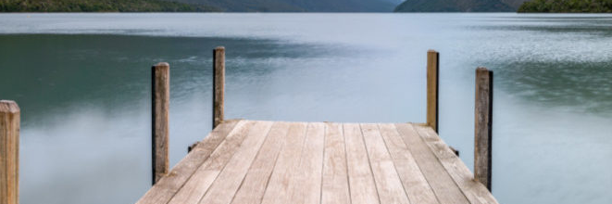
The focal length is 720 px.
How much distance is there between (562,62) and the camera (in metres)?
23.4

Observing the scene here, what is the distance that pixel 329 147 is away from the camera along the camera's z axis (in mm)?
6971

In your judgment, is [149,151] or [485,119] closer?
[485,119]

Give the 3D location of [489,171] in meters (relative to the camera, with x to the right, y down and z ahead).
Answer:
(1.49, 0.56, 5.76)

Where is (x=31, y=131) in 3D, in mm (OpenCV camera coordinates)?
(-4236, 444, 11631)

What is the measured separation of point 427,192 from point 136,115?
9042 mm

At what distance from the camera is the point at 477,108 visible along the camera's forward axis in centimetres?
588

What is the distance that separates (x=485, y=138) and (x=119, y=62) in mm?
20336

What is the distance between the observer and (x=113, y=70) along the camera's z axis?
70.9ft

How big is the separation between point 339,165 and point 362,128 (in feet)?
6.58

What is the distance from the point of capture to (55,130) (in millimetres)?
11766

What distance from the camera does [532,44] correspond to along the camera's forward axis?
33.4 m

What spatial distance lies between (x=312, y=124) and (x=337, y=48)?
2708 cm

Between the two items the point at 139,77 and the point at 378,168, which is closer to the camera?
the point at 378,168

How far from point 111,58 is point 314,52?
9.18 metres

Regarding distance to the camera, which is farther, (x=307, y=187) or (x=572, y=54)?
(x=572, y=54)

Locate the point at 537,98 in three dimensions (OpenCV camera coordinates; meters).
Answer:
(4.91, -0.06, 14.91)

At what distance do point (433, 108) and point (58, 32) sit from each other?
41.3 metres

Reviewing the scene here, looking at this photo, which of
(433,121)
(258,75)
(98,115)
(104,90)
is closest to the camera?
(433,121)

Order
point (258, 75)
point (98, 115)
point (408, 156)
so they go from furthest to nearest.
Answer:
1. point (258, 75)
2. point (98, 115)
3. point (408, 156)

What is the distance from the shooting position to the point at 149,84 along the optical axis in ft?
57.5

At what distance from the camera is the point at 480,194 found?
502 cm

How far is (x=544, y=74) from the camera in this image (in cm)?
1970
